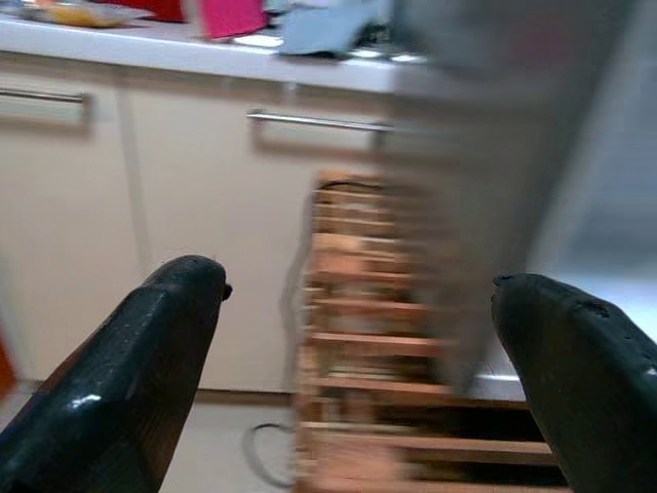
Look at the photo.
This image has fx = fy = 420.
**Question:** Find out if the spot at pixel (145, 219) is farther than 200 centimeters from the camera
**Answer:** no

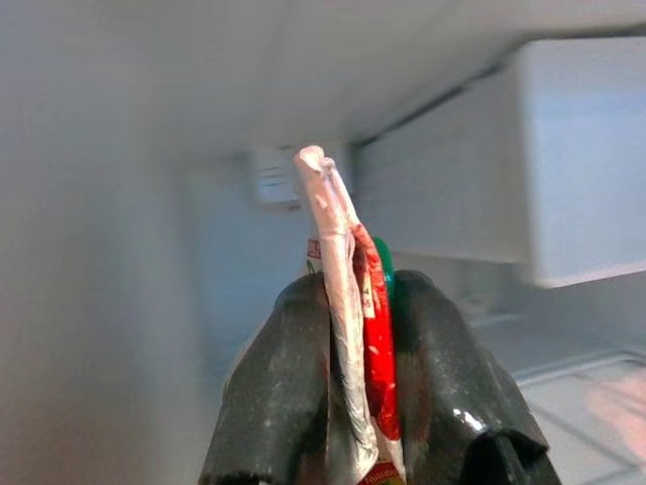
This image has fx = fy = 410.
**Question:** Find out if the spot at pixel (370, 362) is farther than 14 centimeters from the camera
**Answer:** no

